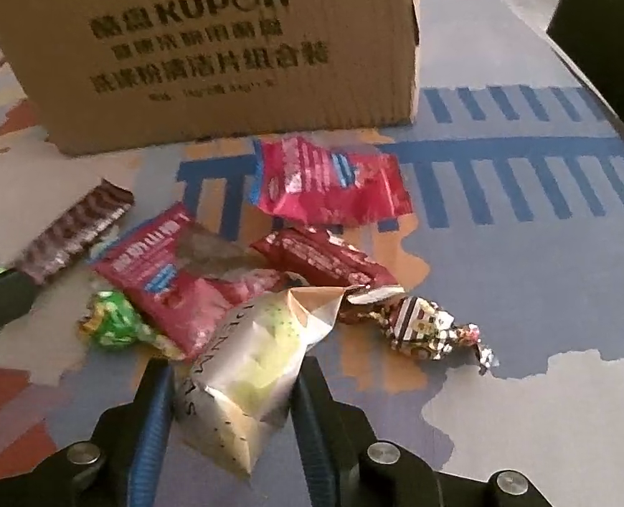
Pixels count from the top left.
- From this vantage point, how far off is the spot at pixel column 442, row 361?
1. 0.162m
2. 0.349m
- 1. 0.162m
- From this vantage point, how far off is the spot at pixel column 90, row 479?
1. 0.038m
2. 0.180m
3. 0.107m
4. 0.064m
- 4. 0.064m
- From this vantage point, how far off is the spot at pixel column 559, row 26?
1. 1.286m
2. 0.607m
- 2. 0.607m
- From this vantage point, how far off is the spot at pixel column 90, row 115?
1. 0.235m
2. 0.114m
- 1. 0.235m
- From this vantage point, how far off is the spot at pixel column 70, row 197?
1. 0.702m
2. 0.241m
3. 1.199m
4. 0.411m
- 2. 0.241m
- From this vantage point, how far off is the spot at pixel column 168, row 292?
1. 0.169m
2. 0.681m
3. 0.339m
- 1. 0.169m
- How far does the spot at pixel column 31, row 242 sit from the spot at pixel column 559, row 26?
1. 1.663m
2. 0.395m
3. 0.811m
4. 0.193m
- 3. 0.811m
